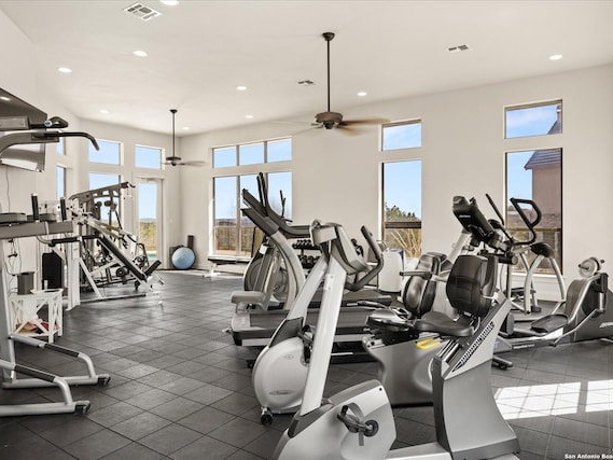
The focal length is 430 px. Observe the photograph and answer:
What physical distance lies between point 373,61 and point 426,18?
4.46 ft

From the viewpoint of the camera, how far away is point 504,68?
245 inches

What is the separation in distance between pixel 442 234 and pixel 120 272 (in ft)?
18.4

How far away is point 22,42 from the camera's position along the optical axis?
504cm

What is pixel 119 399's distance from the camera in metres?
3.05

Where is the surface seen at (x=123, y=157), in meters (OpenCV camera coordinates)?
(-4.29, -1.69, 10.19)

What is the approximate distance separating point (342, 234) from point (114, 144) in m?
9.50

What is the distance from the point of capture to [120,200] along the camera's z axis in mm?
7874

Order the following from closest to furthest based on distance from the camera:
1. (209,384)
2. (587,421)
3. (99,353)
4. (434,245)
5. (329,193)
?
(587,421) → (209,384) → (99,353) → (434,245) → (329,193)

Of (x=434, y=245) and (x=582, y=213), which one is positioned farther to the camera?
(x=434, y=245)

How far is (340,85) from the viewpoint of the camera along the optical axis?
7101 millimetres

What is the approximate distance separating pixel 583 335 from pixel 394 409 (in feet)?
8.36

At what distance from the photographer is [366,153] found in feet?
27.1

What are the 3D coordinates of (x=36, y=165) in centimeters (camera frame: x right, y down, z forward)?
(-311, -75, 502)

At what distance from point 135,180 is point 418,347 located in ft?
30.5

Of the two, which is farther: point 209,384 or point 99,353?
point 99,353

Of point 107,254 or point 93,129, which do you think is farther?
point 93,129

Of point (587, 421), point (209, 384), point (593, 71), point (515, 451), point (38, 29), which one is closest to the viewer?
point (515, 451)

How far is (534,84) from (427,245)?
3.02 metres

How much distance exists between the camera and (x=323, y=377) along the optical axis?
1.97 meters

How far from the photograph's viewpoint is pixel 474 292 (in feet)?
8.61

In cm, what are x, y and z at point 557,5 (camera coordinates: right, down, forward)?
(260, -232, 442)

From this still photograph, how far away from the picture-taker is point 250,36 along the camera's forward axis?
17.0 feet
